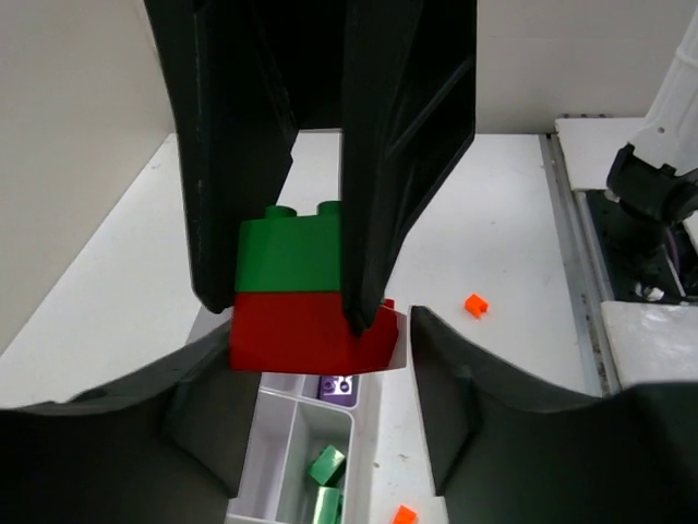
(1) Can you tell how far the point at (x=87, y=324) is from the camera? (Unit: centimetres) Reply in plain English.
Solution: Its depth is about 55.3cm.
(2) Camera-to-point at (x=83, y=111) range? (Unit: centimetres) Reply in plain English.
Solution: Roughly 63.0cm.
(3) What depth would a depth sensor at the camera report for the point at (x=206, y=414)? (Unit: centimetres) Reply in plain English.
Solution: I'd say 9.2cm.
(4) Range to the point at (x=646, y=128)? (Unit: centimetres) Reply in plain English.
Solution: The camera is 42.8cm from the point at (x=646, y=128).
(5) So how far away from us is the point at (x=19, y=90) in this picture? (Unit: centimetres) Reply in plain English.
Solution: Close to 53.0cm.
